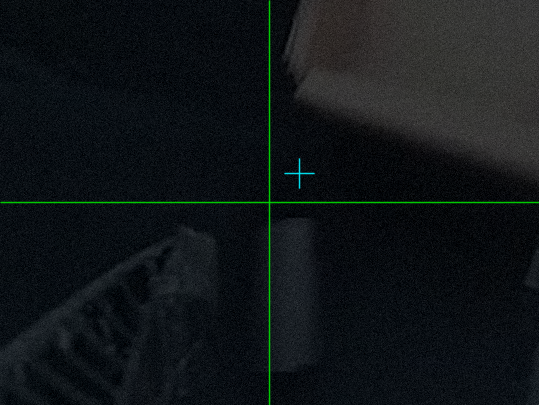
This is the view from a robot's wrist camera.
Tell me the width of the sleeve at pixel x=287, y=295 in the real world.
17 mm

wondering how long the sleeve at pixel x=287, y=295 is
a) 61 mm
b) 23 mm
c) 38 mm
c) 38 mm

